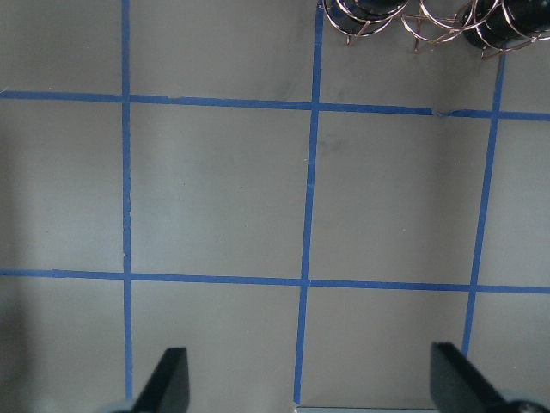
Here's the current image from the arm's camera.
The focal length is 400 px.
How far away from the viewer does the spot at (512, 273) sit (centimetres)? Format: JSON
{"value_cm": 55.4}
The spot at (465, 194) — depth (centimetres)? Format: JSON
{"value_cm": 53.6}
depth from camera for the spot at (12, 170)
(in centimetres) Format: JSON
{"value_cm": 52.2}
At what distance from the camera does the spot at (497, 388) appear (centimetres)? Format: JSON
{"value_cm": 58.2}
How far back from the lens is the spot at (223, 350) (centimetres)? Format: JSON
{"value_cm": 56.6}
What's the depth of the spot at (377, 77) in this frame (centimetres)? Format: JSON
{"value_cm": 51.0}
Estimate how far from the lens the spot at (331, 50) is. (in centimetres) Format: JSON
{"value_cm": 50.4}
